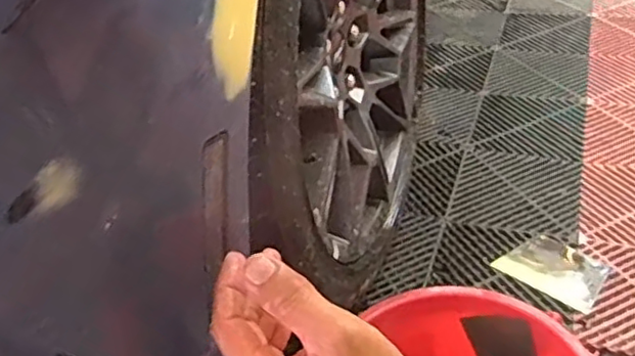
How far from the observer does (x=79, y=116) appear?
336 millimetres

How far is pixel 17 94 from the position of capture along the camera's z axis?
312 millimetres

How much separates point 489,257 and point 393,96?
276 millimetres

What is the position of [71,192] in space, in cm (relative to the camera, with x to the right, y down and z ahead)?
(-13.0, 0.7, 34.8)

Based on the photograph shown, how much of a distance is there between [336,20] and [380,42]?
0.12 m

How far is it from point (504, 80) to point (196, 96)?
1055 mm

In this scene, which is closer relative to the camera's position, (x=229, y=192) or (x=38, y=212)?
(x=38, y=212)

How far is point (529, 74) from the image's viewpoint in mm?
1359

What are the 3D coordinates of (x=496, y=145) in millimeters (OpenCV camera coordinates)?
(327, -59, 1190)

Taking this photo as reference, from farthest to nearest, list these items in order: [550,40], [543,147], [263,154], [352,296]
[550,40] → [543,147] → [352,296] → [263,154]

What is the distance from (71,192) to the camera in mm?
348

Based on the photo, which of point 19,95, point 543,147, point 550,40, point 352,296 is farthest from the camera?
point 550,40

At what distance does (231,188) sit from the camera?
467 millimetres

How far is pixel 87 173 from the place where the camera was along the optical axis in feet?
1.15

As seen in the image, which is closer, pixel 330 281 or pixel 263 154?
pixel 263 154

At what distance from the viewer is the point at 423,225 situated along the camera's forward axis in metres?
1.04

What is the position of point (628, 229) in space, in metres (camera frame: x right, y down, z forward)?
(0.471, 0.077, 0.992)

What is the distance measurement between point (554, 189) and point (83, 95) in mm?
901

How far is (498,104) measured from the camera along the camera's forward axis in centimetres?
128.8

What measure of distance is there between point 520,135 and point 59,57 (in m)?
1.02

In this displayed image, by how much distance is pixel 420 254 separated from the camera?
3.279 ft

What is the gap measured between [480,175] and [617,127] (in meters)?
0.30

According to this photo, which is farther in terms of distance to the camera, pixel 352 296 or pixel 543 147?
pixel 543 147
